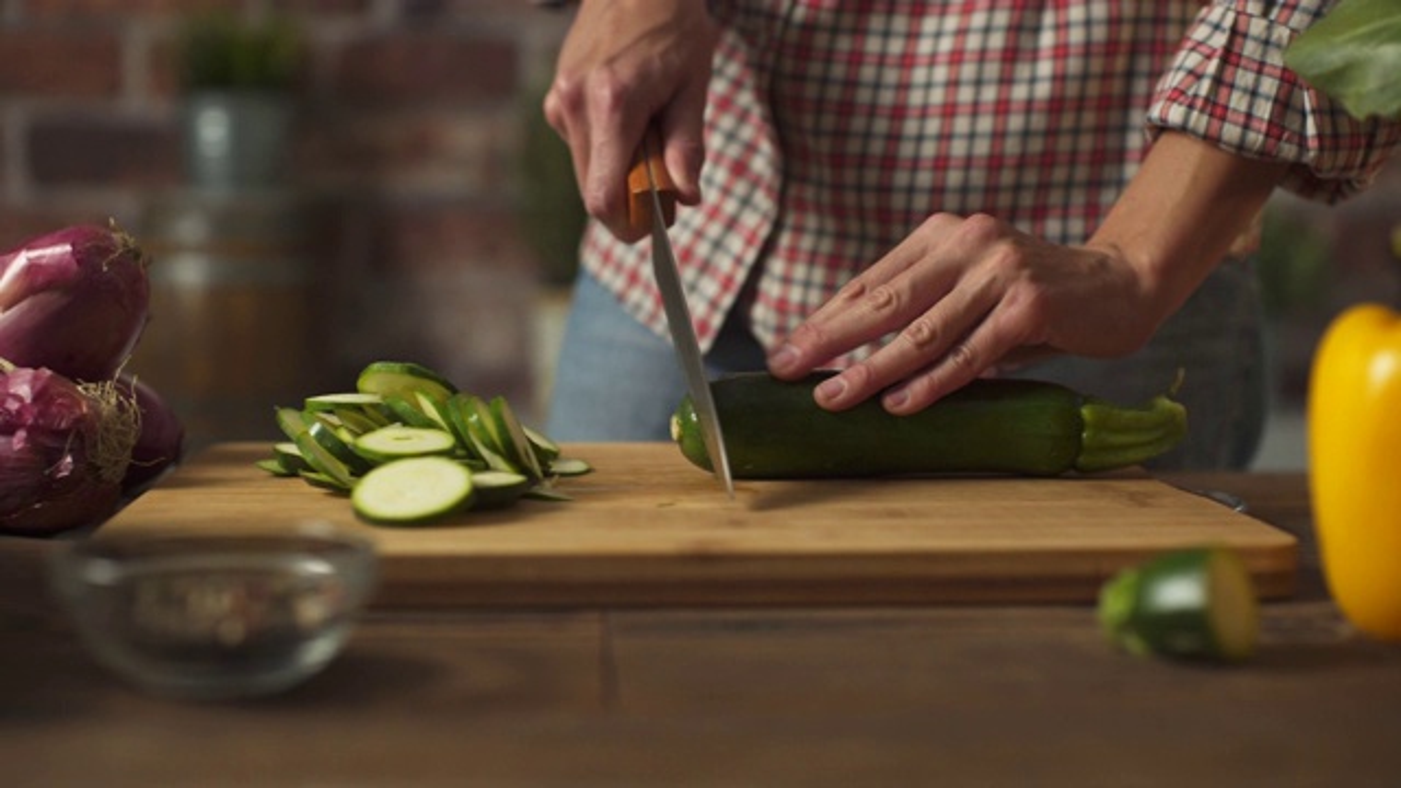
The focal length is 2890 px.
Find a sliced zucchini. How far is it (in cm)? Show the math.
Position in the image: (1183, 607)
Endpoints: (1100, 607), (1257, 607)
Size in the image = 1257 - 1100 = 157 px
Actual size ≈ 5.8 cm
Distance from the camera = focal length · actual size / size in the image = 2890 · 5.8 / 157 = 106.8 cm
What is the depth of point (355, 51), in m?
2.667
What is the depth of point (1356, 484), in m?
1.093
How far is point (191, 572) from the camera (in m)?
1.013
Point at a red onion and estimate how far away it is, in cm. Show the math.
Position in the image: (152, 436)
Endpoints: (149, 386), (152, 482)
Size in the image = √((152 - 149)² + (482 - 386)²) = 96 px
Actual size ≈ 4.5 cm
Distance from the camera = focal length · actual size / size in the image = 2890 · 4.5 / 96 = 135.5 cm
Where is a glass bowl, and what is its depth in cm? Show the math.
Position in the image: (217, 607)
Endpoints: (64, 607), (362, 603)
Size in the image = √((362 - 64)² + (607 - 603)²) = 298 px
Actual size ≈ 10.3 cm
Distance from the camera = focal length · actual size / size in the image = 2890 · 10.3 / 298 = 99.9 cm
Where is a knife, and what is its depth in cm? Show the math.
Position in the image: (673, 296)
Endpoints: (642, 138), (730, 493)
Size in the image = √((730 - 642)² + (493 - 138)²) = 366 px
Actual size ≈ 17.2 cm
Distance from the camera = focal length · actual size / size in the image = 2890 · 17.2 / 366 = 135.8 cm
